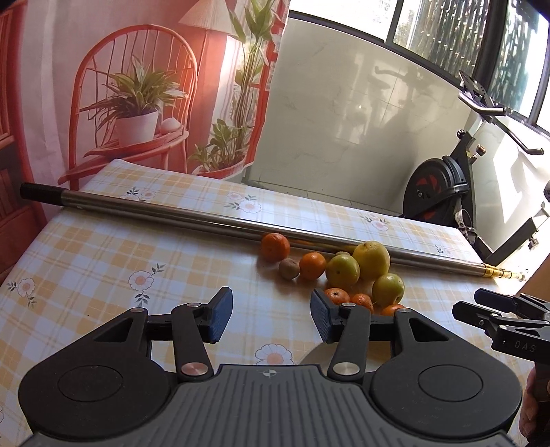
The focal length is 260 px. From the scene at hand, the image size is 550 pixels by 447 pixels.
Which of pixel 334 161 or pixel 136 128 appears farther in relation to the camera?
pixel 334 161

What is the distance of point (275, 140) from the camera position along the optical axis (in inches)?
52.20

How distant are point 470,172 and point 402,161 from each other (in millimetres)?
539

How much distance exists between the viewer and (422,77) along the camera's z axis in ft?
3.54

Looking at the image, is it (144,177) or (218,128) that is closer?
(144,177)

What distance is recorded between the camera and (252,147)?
3.932 ft

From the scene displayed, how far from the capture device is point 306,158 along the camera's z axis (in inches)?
55.14

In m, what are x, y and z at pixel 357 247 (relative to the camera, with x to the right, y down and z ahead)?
(0.123, 0.020, 0.350)

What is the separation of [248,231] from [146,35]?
0.55 metres

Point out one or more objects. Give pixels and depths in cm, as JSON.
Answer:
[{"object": "big yellow citrus", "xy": [371, 259], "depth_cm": 32.7}, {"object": "brown kiwi", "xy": [289, 269], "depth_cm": 31.8}, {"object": "long metal pole", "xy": [206, 217], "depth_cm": 35.0}]

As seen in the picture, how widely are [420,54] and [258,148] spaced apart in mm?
1214

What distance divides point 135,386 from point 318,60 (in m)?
1.39

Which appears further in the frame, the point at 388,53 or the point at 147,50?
the point at 388,53

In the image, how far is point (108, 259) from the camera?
281 mm

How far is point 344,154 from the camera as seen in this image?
1.40m

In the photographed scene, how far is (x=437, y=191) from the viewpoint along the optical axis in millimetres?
1107

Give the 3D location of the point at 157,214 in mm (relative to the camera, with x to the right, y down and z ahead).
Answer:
(-160, -26, 343)

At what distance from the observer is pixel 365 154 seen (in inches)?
54.70
